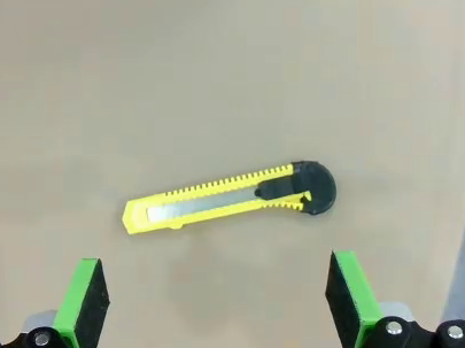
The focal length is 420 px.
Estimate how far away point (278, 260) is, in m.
0.28
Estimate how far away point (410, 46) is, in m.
0.30
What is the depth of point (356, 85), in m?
0.30
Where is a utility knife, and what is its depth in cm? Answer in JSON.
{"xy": [226, 198], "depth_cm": 28.2}
